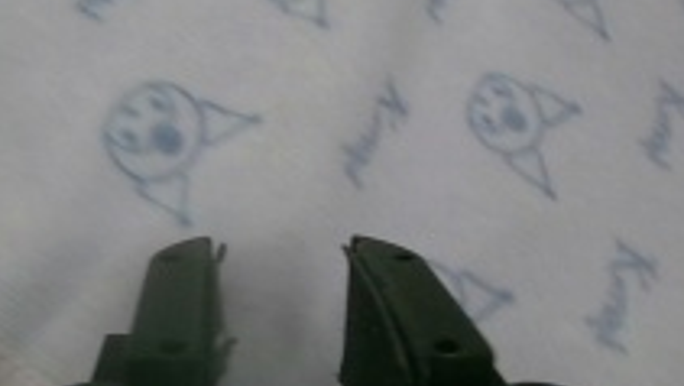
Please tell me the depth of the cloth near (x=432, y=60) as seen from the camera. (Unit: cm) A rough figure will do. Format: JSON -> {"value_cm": 18}
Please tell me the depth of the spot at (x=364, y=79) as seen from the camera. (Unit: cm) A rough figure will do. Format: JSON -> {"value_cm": 17}
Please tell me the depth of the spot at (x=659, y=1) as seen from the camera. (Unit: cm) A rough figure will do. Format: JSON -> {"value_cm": 23}
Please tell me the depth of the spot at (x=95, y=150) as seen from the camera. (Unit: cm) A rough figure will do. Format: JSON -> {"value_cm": 12}
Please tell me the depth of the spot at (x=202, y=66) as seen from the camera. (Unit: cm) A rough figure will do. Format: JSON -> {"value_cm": 15}
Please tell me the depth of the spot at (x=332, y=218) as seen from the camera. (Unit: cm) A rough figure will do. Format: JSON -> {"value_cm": 14}
